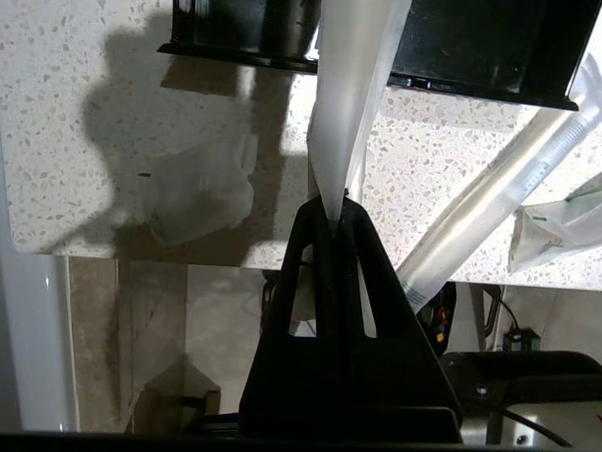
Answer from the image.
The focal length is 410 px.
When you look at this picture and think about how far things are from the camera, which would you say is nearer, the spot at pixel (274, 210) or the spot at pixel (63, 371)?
The spot at pixel (274, 210)

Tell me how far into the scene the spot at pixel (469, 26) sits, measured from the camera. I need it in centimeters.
23.2 centimeters

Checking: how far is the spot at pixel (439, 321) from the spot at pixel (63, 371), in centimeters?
88.1 centimeters

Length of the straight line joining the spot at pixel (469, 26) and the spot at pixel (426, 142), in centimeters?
6.8 centimeters

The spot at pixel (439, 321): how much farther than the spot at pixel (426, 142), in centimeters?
83.1 centimeters

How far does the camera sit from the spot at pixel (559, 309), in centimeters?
142.8 centimeters

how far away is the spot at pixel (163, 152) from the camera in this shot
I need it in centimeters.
24.6 centimeters

